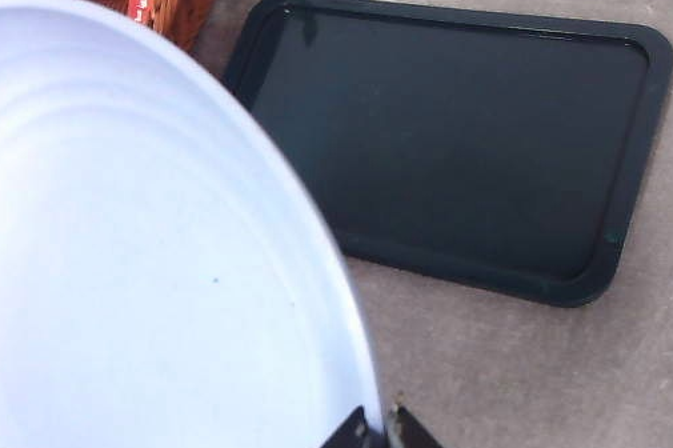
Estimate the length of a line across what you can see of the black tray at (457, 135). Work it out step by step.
True size ≈ 27.0 cm
Opposite edges: (223, 77), (642, 176)
Size in pixels = √((642 - 223)² + (176 - 77)²) = 431 px
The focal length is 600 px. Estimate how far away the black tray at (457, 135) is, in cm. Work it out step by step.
Distance from the camera = focal length × true size / size in pixels = 600 × 27.0 / 431 = 37.6 cm
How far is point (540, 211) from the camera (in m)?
0.32
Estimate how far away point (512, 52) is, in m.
0.35
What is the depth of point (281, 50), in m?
0.40
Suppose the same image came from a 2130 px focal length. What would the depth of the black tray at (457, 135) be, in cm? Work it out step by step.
Distance from the camera = focal length × true size / size in pixels = 2130 × 27.0 / 431 = 133.4 cm
